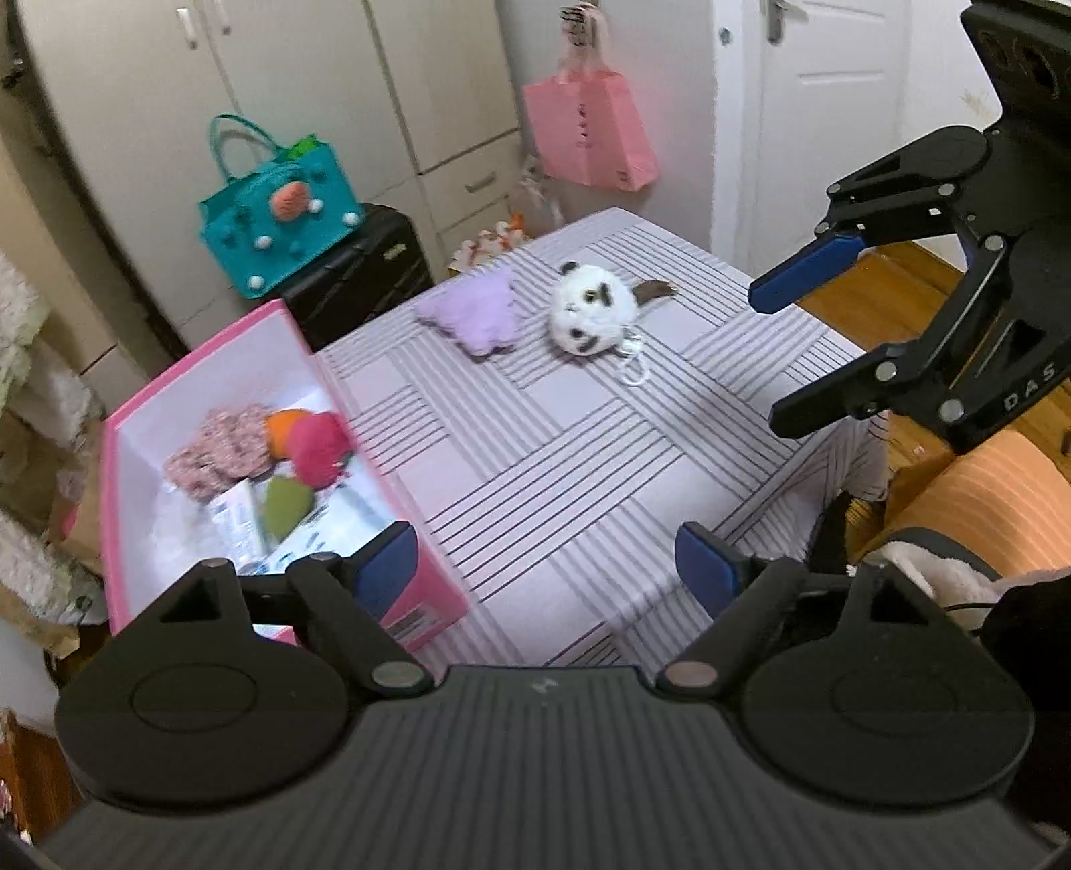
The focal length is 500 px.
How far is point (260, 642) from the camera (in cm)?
6.2
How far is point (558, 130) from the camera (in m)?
1.033
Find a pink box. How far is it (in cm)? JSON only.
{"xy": [258, 361], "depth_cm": 39.4}
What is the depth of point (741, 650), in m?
0.065
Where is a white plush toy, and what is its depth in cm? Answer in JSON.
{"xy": [593, 306], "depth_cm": 38.6}
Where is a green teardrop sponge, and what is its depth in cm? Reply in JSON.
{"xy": [288, 500], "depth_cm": 33.5}
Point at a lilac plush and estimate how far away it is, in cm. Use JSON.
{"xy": [474, 306], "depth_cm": 44.7}
